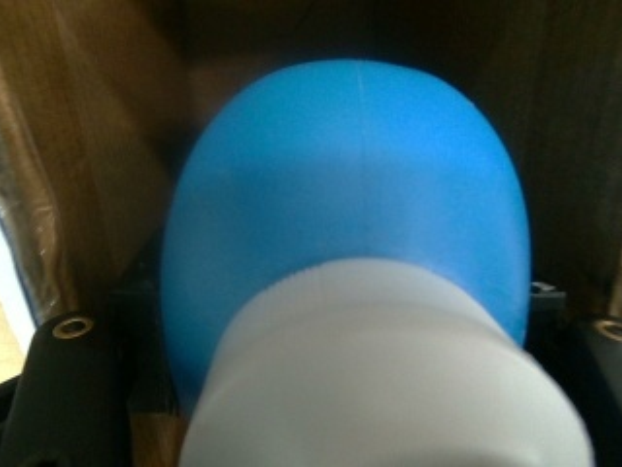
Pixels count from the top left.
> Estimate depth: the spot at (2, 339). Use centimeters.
26.6 cm.
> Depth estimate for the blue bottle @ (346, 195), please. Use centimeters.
7.7 cm.
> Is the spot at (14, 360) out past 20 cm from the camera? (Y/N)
Y.
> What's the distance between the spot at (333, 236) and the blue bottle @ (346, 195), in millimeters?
8 mm.
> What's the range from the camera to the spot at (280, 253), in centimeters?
7.7 cm.
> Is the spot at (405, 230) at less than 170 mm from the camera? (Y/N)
Y.
